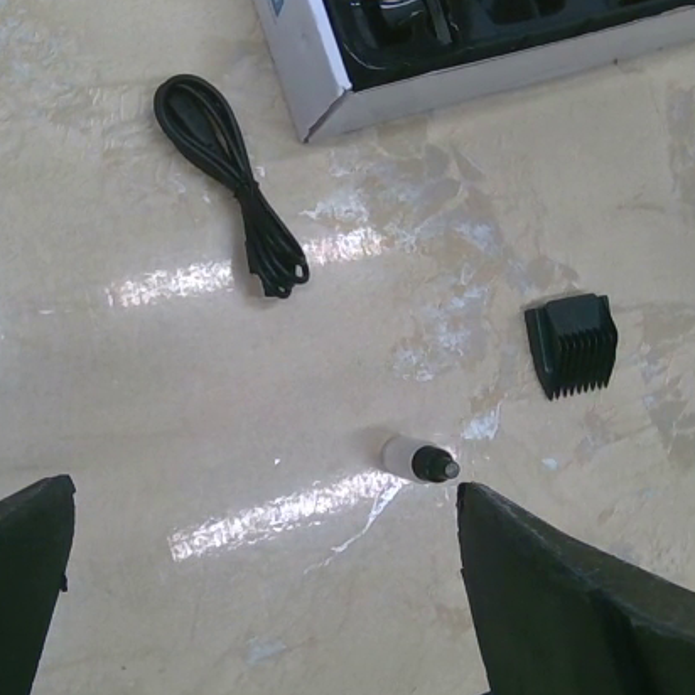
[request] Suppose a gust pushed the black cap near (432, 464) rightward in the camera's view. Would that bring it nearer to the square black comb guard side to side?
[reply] yes
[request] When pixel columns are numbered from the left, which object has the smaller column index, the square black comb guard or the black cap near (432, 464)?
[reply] the black cap
